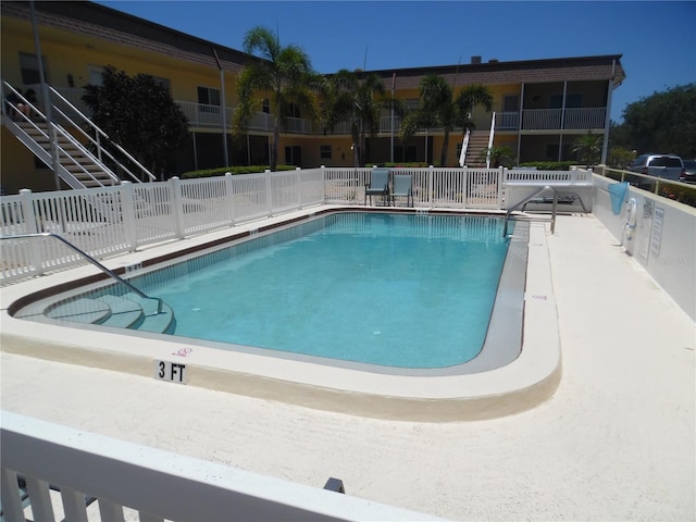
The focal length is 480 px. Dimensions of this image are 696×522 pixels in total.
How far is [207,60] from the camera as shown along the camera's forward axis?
66.0 feet

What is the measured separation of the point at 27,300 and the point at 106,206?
8.13 ft

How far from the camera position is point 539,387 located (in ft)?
11.8

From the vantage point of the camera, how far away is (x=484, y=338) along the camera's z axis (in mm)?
5000

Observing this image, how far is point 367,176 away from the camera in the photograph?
16.5 metres

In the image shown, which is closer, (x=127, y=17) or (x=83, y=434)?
(x=83, y=434)

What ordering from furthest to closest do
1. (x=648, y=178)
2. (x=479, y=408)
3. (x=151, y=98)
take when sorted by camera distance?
(x=151, y=98), (x=648, y=178), (x=479, y=408)

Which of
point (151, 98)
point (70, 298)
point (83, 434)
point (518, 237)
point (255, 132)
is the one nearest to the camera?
point (83, 434)

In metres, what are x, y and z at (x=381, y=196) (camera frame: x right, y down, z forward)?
(1.14, -2.23, 16.41)

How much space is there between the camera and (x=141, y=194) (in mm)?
9039

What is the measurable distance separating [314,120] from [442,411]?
19104 millimetres

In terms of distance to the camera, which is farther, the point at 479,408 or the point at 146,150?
the point at 146,150

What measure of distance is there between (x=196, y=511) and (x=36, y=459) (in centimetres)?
47

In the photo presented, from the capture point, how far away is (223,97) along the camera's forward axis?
70.4 feet

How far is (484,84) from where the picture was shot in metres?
25.4

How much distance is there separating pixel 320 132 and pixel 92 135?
594 inches

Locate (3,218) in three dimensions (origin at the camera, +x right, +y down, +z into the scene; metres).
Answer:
(-4.70, -0.59, 6.51)

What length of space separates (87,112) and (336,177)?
845 centimetres

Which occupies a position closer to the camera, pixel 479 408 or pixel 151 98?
pixel 479 408

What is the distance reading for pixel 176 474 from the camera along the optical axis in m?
1.03

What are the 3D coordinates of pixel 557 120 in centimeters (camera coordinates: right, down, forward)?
(1081, -727, 2461)

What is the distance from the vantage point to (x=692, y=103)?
52.4m

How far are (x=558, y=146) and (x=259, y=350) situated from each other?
26528 millimetres
